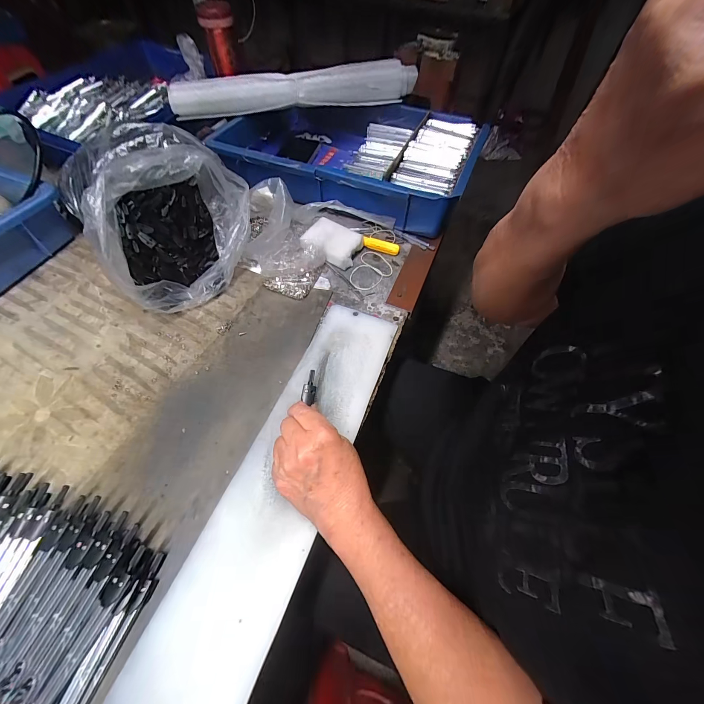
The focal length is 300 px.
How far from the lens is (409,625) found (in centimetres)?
21.2

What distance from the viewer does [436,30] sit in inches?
44.88

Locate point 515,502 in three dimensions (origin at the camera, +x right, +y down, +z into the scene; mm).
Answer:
(113, 104, 210)

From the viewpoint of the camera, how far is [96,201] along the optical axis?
26.4 centimetres

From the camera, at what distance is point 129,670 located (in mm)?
219

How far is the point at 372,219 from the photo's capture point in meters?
0.487

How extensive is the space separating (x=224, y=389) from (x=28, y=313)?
0.288 m

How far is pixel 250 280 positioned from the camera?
17.05 inches

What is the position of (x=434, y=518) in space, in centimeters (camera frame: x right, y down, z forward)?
(8.8, 17.7, 32.3)

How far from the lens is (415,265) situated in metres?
0.458

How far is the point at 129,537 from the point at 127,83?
2.474 feet

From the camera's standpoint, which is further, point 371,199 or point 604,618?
point 371,199

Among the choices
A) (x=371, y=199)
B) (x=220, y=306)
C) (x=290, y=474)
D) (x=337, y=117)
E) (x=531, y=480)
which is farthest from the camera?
(x=337, y=117)

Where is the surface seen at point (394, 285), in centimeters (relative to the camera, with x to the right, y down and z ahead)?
(6.1, -9.6, 43.4)

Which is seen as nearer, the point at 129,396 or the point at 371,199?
the point at 129,396

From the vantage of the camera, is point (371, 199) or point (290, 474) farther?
point (371, 199)

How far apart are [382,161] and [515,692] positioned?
0.702 metres

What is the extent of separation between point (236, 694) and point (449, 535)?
0.199 m

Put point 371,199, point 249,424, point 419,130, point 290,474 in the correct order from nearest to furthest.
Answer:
point 290,474 < point 249,424 < point 371,199 < point 419,130

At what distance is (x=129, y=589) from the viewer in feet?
0.757

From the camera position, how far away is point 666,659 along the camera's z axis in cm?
12.2

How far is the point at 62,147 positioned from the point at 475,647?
793 millimetres

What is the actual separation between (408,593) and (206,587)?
16.2 centimetres
